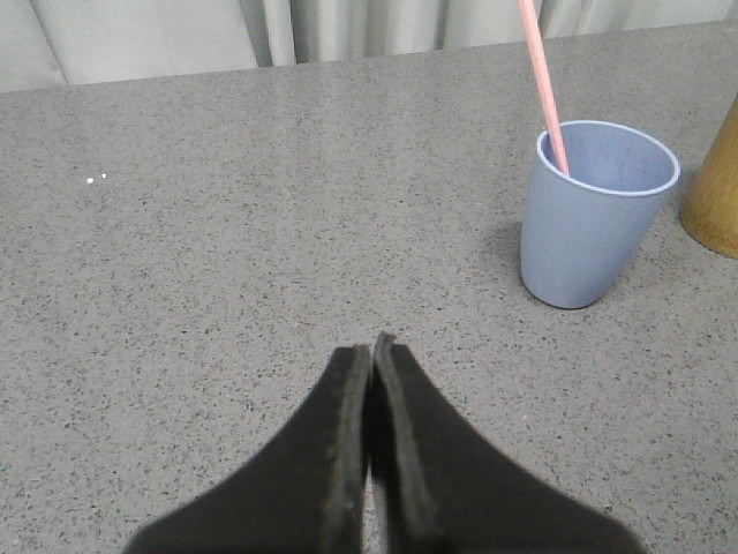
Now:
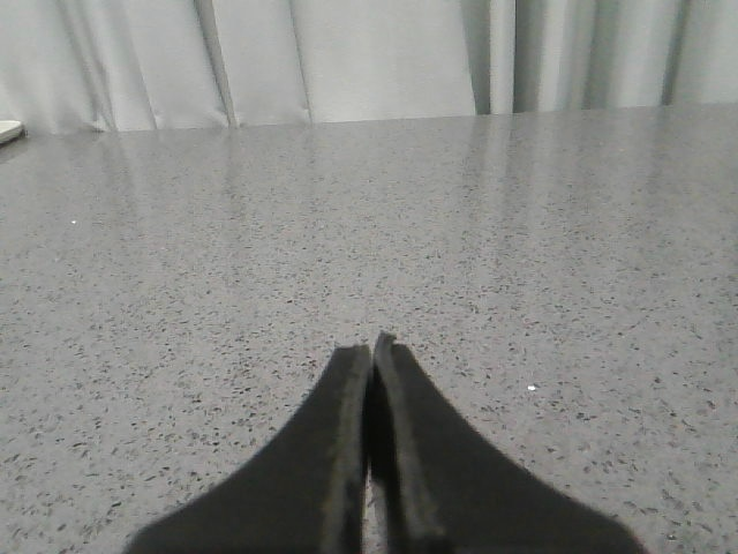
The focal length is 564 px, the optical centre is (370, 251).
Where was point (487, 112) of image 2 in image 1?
[268, 64]
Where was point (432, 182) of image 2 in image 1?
[212, 199]
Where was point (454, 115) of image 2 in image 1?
[234, 69]
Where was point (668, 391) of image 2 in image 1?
hidden
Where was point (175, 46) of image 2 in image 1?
out of view
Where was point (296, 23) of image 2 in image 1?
out of view
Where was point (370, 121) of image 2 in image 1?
[140, 80]
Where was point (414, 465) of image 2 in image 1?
on the gripper
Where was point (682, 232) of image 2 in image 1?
[428, 263]
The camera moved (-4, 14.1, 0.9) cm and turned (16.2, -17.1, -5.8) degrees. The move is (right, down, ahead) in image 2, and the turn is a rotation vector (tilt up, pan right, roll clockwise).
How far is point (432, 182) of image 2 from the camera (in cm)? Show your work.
In image 1: (212, 199)
Lens distortion: small
With the camera's turn undone = (212, 199) rotated by (-16.2, 17.1, 5.8) degrees = (382, 353)
Shift in y = 353 - 182 = 171 px
Pixels from centre = 353 - 251 = 102 px
Depth = (focal length × move down - pixels from centre × move ahead) / shift = (564 × 14.1 - 102 × 0.9) / 171 = (7952.4 - 91.8) / 171 = 7860.6 / 171 = 46.0 cm
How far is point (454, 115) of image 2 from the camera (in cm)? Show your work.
In image 1: (234, 69)
Lens distortion: small
With the camera's turn undone = (234, 69) rotated by (-16.2, 17.1, 5.8) degrees = (418, 234)
Shift in y = 234 - 115 = 119 px
Pixels from centre = 234 - 251 = -17 px
Depth = (focal length × move down - pixels from centre × move ahead) / shift = (564 × 14.1 - (-17) × 0.9) / 119 = (7952.4 - (-15.3)) / 119 = 7967.7 / 119 = 67.0 cm
